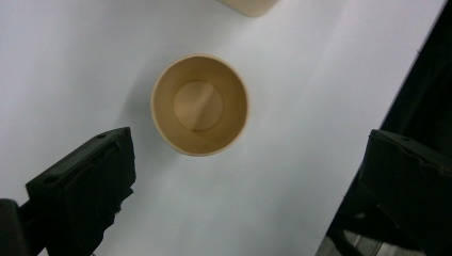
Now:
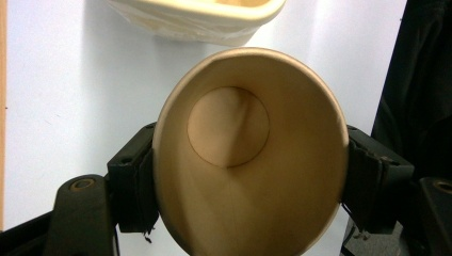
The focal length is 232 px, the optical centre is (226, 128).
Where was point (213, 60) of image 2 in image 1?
moved
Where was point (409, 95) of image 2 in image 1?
[405, 134]
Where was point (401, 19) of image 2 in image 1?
[418, 52]
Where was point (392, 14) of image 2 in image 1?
[412, 43]
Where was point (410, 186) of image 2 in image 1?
on the gripper
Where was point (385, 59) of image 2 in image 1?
[394, 87]
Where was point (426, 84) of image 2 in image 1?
[426, 126]
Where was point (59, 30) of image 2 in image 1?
out of view
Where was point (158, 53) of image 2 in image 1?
out of view
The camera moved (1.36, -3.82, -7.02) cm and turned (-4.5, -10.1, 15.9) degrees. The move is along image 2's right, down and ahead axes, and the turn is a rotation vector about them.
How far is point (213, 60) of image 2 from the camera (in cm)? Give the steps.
In image 1: it moved, so can't triangulate
Depth by eye ~ 7.2 cm
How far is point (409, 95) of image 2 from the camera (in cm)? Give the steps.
In image 1: (405, 134)
Lens distortion: small
Corrected for the turn = (405, 134) rotated by (4.5, 10.1, -15.9) degrees = (474, 50)
Parallax in x = 474 - 409 = 65 px
Pixels from centre = 474 - 226 = 248 px
Depth = (focal length * move right - pixels from centre * move ahead) / parallax = (232 * 1.36 - 248 * (-7.02)) / 65 = (315.52 - (-1740.96)) / 65 = 2056.48 / 65 = 31.6 cm
